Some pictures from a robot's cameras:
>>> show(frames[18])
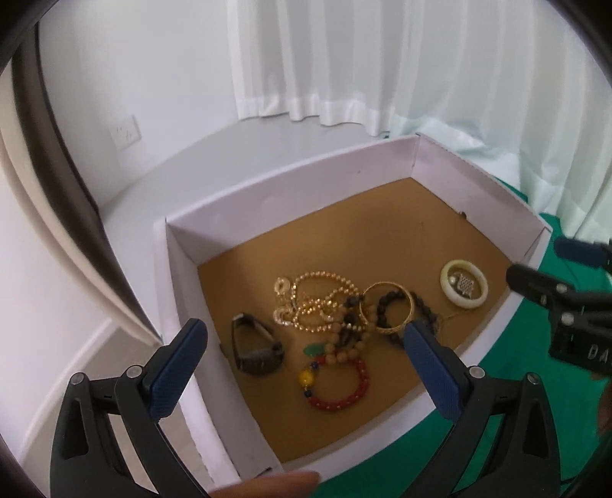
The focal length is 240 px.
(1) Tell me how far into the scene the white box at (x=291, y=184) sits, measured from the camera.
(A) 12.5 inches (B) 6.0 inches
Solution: (A) 12.5 inches
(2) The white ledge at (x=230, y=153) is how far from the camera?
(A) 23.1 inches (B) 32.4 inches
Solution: (A) 23.1 inches
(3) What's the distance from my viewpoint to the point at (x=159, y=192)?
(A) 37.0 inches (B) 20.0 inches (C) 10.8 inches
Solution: (B) 20.0 inches
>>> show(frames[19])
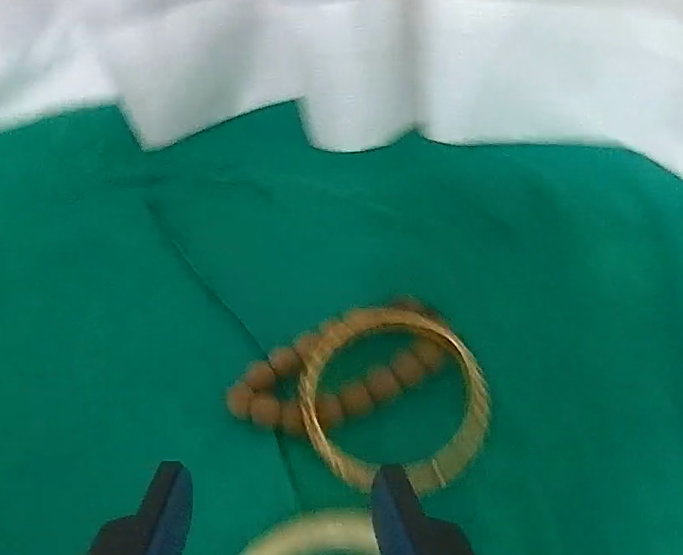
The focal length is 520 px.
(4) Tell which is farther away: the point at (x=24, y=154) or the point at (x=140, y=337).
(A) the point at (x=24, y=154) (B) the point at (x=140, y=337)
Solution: (A) the point at (x=24, y=154)
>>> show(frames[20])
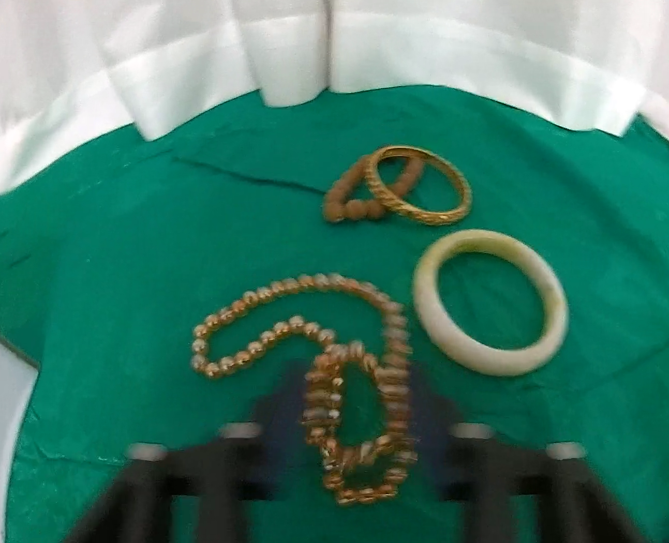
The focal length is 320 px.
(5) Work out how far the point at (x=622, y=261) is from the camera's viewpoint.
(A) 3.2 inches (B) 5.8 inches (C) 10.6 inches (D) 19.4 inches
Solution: (B) 5.8 inches
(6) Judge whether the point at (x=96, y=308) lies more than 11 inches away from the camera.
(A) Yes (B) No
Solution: (B) No
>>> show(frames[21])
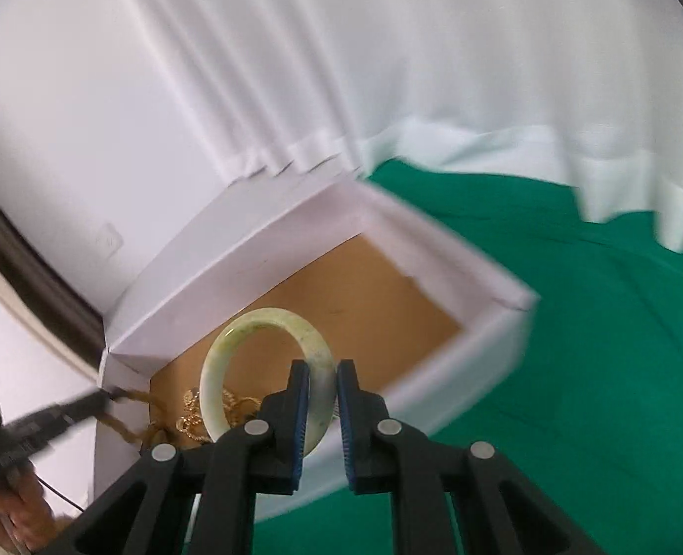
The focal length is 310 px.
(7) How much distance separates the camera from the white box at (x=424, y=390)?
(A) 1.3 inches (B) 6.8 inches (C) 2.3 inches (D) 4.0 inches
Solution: (B) 6.8 inches
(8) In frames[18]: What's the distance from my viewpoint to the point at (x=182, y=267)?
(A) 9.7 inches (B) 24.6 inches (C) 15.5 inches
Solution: (A) 9.7 inches
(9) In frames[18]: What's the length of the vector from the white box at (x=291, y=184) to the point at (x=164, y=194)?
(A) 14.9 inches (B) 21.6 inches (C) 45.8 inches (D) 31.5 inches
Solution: (A) 14.9 inches
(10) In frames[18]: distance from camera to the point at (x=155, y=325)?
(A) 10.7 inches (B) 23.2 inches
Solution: (A) 10.7 inches
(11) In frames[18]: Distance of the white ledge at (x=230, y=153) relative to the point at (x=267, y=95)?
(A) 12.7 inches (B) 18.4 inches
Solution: (A) 12.7 inches
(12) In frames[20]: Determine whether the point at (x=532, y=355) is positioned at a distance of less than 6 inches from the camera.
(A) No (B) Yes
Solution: (B) Yes
